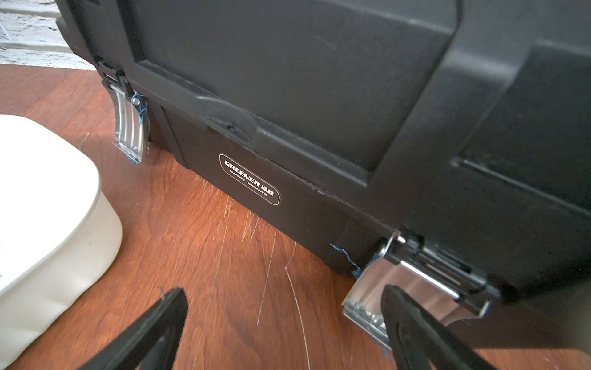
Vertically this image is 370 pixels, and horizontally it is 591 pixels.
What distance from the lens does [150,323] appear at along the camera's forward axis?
0.070 meters

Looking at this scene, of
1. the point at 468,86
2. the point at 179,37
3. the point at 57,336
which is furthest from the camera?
the point at 57,336

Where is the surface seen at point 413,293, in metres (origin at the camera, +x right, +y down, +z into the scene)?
(0.062, 0.050, 0.101)

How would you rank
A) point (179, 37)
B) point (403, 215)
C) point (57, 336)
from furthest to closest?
point (57, 336), point (179, 37), point (403, 215)

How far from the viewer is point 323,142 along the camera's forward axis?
0.094m

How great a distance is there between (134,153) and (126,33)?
0.334 feet

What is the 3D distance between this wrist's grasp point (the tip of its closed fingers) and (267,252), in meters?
0.082

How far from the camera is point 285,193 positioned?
13.6cm

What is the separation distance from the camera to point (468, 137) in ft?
0.195

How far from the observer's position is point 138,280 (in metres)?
0.156

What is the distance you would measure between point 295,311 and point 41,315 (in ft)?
0.504

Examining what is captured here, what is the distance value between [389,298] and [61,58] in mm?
563

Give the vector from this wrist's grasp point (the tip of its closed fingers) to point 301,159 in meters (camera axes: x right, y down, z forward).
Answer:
(0.007, -0.061, 0.004)

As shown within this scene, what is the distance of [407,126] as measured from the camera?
0.068m

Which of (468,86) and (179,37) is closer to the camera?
(468,86)

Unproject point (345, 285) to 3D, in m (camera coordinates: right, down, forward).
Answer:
(0.047, 0.076, 0.164)

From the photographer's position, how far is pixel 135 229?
0.180 meters

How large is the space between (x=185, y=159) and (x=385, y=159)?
196mm

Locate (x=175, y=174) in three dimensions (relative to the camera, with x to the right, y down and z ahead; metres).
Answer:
(-0.117, -0.008, 0.220)

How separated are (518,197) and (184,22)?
149 millimetres

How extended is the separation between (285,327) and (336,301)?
42 millimetres

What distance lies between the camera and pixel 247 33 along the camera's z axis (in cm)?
8.6

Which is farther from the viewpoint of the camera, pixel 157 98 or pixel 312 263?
pixel 312 263

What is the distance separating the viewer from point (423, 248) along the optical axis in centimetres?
8.8

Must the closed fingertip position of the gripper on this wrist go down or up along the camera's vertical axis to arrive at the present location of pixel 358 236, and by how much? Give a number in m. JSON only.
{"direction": "up", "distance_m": 0.022}

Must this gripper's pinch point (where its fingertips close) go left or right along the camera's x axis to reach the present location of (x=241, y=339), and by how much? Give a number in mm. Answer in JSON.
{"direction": "left", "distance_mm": 30}

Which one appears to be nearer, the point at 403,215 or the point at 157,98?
the point at 403,215
